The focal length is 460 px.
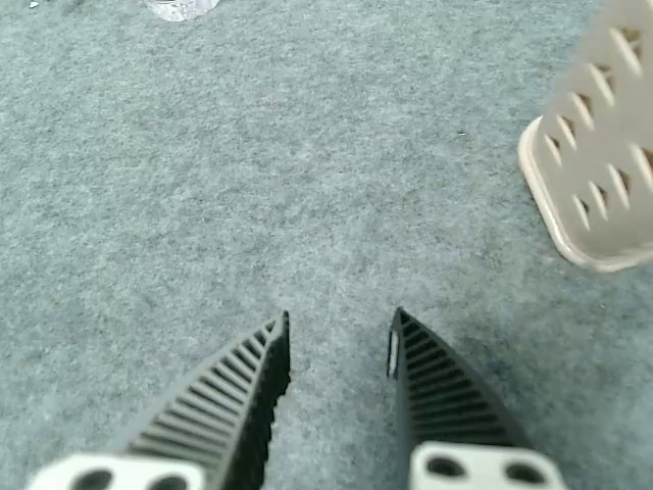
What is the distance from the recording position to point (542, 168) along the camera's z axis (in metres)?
0.185

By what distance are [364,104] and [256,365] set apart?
6.06 inches

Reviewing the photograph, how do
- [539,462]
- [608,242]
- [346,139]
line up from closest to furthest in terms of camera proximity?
1. [539,462]
2. [608,242]
3. [346,139]

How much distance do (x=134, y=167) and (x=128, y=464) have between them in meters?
0.181

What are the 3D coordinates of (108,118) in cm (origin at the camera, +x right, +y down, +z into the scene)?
(-10.7, -6.2, 24.1)

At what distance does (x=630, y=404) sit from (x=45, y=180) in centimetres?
26.9

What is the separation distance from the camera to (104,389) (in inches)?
7.14

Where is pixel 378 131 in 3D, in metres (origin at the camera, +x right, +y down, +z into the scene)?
(0.028, -0.050, 0.217)

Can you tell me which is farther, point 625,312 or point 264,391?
point 625,312

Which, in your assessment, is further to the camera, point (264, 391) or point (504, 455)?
point (264, 391)

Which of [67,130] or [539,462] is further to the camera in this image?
[67,130]

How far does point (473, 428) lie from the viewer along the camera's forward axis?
8.6 cm

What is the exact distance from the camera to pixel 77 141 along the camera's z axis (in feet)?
0.793

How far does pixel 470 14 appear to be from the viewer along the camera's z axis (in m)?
0.235

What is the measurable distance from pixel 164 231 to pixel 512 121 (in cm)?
16.1

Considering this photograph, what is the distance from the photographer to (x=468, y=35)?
23.1 cm

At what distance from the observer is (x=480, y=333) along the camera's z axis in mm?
176

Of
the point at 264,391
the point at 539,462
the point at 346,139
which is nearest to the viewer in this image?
the point at 539,462

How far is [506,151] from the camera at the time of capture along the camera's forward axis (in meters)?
0.204

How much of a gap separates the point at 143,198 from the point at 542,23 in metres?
0.211

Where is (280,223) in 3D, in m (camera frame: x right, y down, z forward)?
(-0.017, -0.007, 0.207)

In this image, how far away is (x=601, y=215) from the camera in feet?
0.506

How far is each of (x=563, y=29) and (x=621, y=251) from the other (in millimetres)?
127
